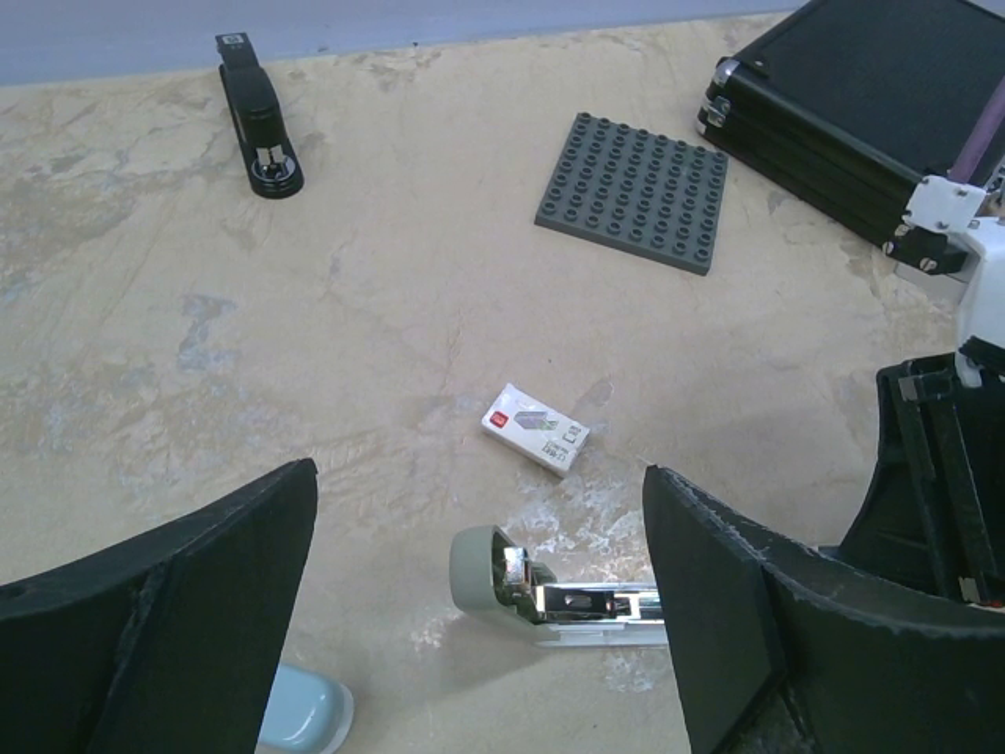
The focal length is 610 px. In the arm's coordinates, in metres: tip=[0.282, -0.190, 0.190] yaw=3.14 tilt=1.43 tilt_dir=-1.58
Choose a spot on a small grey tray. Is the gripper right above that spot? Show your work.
Small grey tray: at (636, 192)
Going straight down, the gripper lands at: (469, 564)
Gap right in the picture ≈ 0.118 m
Gap up in the picture ≈ 0.307 m
Picture right, in the arm's axes = (cos(yaw), sin(yaw)) = (cos(3.14), sin(3.14)) = (-1.000, 0.002)
Picture up, in the arm's axes = (-sin(yaw), cos(yaw)) = (-0.002, -1.000)
Move = gap right × picture right + gap up × picture up = 0.118 × (-1.000, 0.002) + 0.307 × (-0.002, -1.000) = (-0.119, -0.307) m
New position = tip + move = (0.282, -0.190) + (-0.119, -0.307) = (0.163, -0.497) m
Distance to move = √((-0.119)² + (-0.307)²) = 0.329 m
Lined up (within 0.02 m)? 0.329 ≥ 0.02, so no
